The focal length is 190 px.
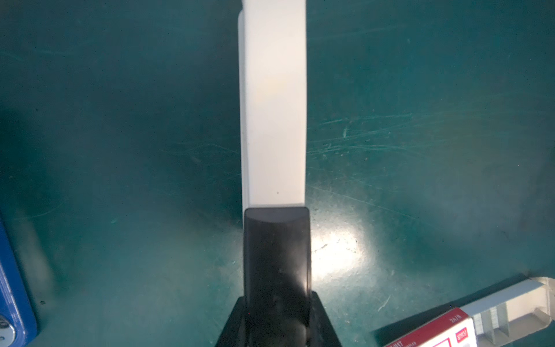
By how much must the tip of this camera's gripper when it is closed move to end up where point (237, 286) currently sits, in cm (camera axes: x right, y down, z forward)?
(-2.5, 1.7, 4.5)

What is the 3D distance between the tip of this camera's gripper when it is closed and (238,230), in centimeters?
4.8

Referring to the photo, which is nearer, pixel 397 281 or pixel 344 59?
pixel 344 59

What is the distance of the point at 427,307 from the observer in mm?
153

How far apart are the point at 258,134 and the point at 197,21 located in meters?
0.075

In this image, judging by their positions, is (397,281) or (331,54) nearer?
(331,54)

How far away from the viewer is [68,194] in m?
0.118

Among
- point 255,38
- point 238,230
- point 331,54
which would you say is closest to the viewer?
point 255,38

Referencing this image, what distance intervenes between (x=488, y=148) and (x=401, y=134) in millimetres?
61

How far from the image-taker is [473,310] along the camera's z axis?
6.08 inches

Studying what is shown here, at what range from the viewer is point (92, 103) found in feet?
0.354

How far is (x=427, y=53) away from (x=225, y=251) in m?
0.167

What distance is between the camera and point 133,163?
11.6 cm

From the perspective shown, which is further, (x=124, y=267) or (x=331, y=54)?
(x=124, y=267)

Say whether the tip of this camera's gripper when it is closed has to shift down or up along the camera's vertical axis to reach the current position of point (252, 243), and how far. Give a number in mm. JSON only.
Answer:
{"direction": "up", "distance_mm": 30}

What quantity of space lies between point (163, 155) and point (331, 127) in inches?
4.03

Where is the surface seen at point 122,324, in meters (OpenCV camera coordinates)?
(-0.110, 0.095, 0.141)

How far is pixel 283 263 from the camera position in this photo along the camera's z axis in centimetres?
7.5

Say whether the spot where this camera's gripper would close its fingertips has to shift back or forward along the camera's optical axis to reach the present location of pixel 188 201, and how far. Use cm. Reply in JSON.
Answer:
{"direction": "forward", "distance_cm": 2.9}

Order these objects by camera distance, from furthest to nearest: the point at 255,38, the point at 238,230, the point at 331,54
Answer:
the point at 238,230
the point at 331,54
the point at 255,38

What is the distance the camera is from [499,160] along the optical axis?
0.422ft

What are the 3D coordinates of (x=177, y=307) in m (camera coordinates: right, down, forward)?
(-0.069, 0.083, 0.140)

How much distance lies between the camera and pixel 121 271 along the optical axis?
0.431ft

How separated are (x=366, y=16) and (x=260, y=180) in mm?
105

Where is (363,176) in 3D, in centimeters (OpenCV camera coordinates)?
(5.8, -0.5, 12.6)

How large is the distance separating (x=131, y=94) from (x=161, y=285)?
11.6cm

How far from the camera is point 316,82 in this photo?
11.2 cm
